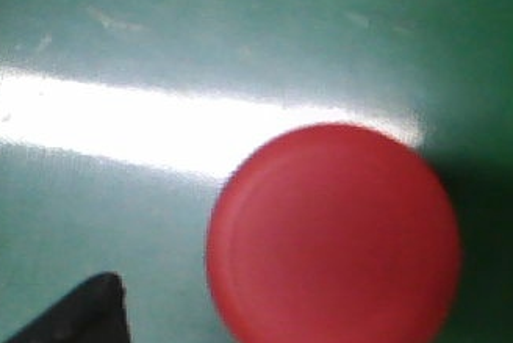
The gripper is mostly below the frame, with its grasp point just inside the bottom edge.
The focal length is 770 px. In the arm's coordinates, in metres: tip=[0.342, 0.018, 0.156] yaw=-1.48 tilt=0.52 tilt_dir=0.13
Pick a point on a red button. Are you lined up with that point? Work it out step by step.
Red button: pixel (333, 243)
Where the gripper would land: (392, 324)
Gap right in the image ≈ -0.009 m
Gap up in the image ≈ 0.012 m
Image right, in the arm's axes = (cos(yaw), sin(yaw)) = (cos(-1.48), sin(-1.48)) = (0.091, -0.996)
Image up, in the arm's axes = (-sin(yaw), cos(yaw)) = (0.996, 0.091)
Move = gap right × image right + gap up × image up = -0.009 × (0.091, -0.996) + 0.012 × (0.996, 0.091) = (0.011, 0.010) m
Goal = tip + move = (0.342, 0.018) + (0.011, 0.010) = (0.353, 0.028) m
Distance to move = √(0.011² + 0.010²) = 0.015 m
Lined up (within 0.02 m)? 0.015 < 0.02, so yes
